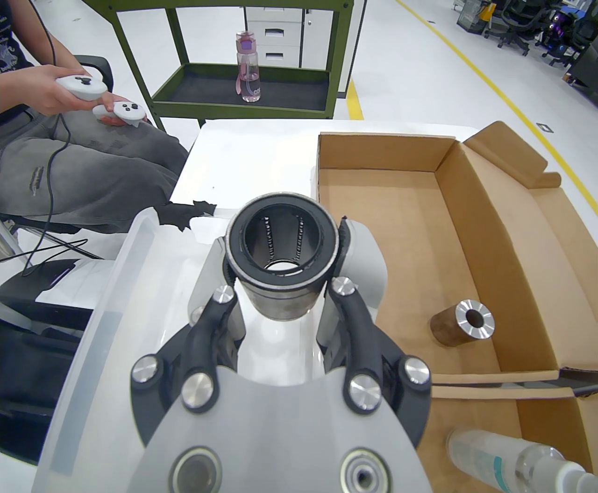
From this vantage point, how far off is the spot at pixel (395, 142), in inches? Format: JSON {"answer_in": 13.3}
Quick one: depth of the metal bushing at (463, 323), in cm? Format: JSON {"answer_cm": 20.5}
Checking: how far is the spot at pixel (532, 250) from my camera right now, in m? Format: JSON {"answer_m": 0.242}
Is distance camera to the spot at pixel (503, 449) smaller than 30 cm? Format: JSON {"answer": true}
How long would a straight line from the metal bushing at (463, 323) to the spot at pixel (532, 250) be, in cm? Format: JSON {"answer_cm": 14.3}
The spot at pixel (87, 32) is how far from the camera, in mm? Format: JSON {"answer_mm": 2427}
